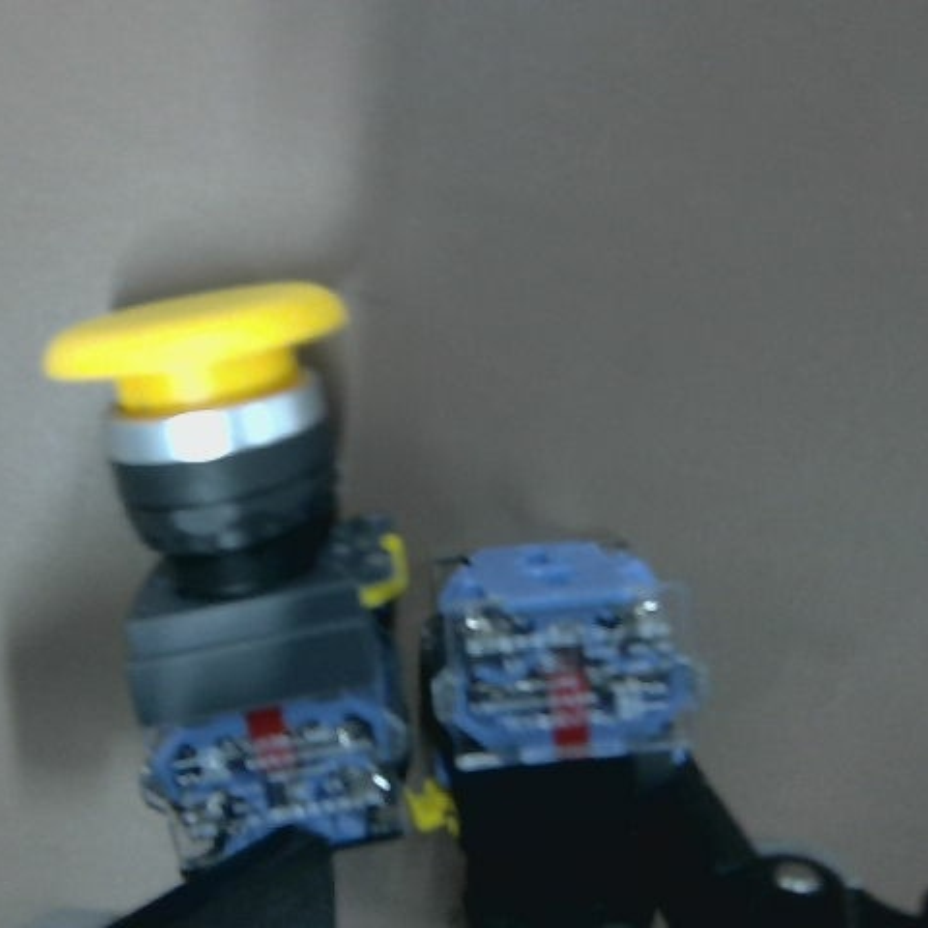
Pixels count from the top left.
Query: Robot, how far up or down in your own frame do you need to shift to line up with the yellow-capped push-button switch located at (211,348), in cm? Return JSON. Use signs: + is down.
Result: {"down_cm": -8}
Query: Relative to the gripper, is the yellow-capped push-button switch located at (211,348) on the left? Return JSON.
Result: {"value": true}
